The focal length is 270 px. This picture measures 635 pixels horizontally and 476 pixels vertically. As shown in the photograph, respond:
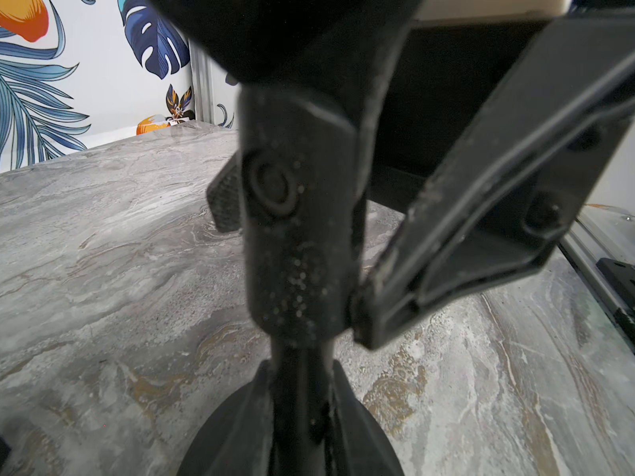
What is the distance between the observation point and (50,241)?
239 mm

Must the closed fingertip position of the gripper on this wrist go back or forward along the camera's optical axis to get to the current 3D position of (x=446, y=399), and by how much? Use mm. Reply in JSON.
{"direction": "forward", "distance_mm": 90}

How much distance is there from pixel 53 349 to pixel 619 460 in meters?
0.358

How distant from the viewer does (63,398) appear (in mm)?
149

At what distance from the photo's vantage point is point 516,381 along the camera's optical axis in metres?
0.207

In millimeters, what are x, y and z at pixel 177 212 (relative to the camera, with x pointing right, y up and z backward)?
(-166, 29, -306)

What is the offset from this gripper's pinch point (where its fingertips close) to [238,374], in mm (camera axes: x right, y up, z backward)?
(-47, -37, -78)

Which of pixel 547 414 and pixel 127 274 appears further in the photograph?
pixel 127 274

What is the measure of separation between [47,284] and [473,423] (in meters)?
0.324

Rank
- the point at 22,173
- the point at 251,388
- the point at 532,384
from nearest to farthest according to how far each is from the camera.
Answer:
the point at 251,388 < the point at 532,384 < the point at 22,173

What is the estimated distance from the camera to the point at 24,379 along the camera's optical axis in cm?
15.2

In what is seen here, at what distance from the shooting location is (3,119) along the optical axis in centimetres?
32.9

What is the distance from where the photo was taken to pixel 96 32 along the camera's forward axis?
0.397 meters

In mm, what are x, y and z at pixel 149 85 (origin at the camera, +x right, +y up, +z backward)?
(-346, 293, -516)

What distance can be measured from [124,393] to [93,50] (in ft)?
1.684

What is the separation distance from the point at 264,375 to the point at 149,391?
0.128 metres

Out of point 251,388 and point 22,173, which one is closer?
point 251,388

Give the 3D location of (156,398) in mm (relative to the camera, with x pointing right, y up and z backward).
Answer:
(-96, -89, -157)

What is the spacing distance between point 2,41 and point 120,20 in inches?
7.07

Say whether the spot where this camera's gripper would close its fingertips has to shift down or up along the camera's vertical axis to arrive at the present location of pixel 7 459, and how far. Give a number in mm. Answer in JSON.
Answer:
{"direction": "down", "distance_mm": 55}

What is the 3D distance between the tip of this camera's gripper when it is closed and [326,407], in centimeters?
2.9

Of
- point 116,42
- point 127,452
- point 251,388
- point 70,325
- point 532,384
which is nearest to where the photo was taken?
point 251,388

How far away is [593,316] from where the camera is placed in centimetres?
27.5

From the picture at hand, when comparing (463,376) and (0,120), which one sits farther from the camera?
(0,120)

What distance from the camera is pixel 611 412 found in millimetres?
201

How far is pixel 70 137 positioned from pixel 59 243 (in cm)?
28.5

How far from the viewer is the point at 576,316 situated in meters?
0.270
